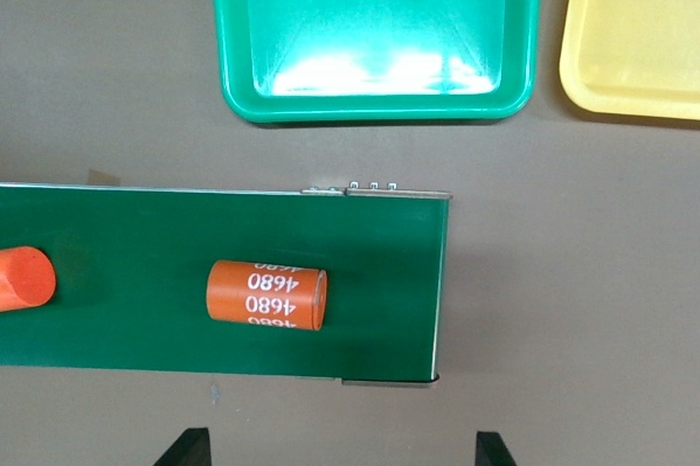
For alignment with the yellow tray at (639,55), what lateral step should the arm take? 23.1 centimeters to the right.
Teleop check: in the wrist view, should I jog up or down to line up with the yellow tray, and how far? 22.0 centimeters up.
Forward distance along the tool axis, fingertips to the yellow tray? Around 23.3 centimeters.
